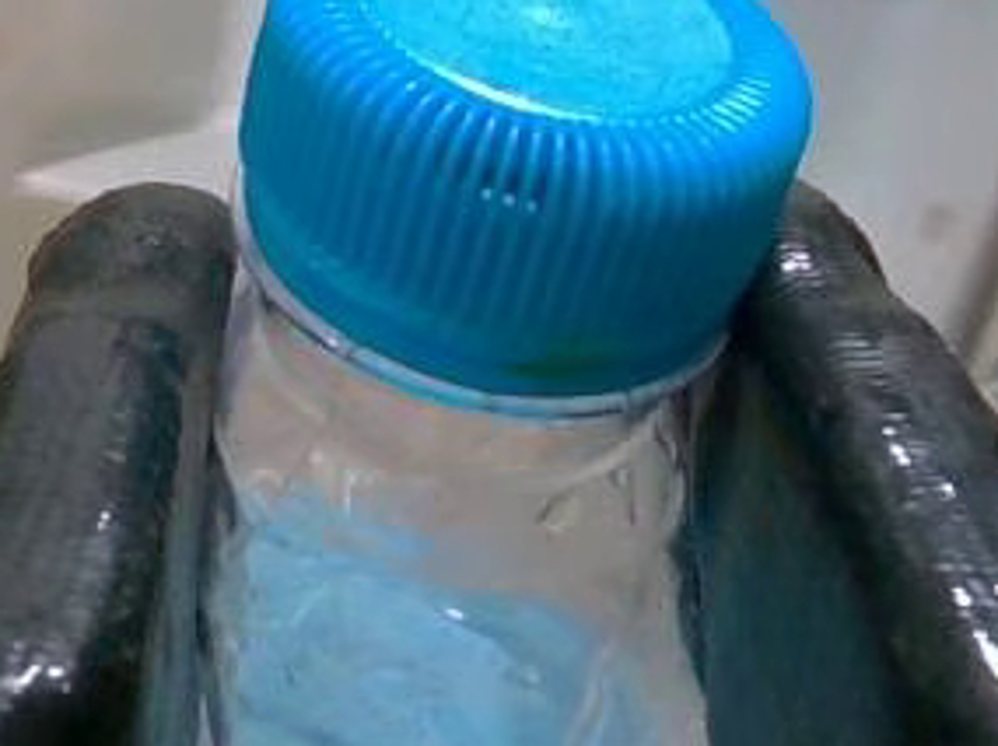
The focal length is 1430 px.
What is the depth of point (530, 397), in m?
0.075
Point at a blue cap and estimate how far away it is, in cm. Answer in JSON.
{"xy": [520, 138], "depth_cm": 6.9}
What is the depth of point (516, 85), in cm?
7.1
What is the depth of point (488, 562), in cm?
8.5
